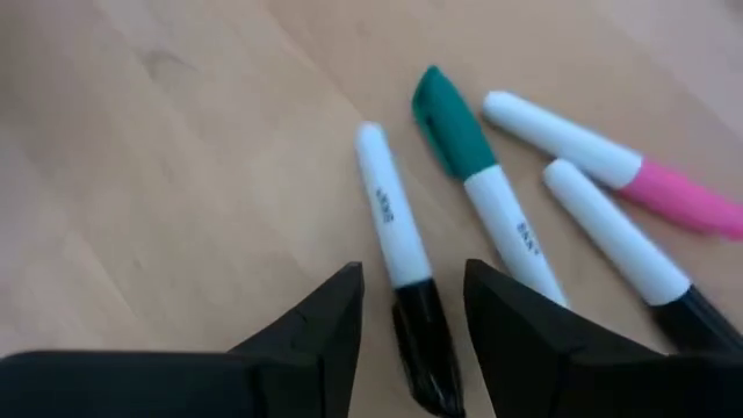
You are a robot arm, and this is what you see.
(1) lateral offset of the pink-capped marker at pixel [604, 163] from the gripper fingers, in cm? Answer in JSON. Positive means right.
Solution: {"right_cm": 6.4}
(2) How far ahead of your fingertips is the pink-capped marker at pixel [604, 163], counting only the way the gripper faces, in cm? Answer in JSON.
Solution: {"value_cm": 2.3}
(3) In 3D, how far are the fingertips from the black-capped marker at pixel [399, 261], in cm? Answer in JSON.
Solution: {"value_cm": 0.5}
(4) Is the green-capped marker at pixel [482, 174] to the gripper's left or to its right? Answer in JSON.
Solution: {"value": "right"}
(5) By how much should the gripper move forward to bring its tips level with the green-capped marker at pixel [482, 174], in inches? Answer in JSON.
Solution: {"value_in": 0.7}
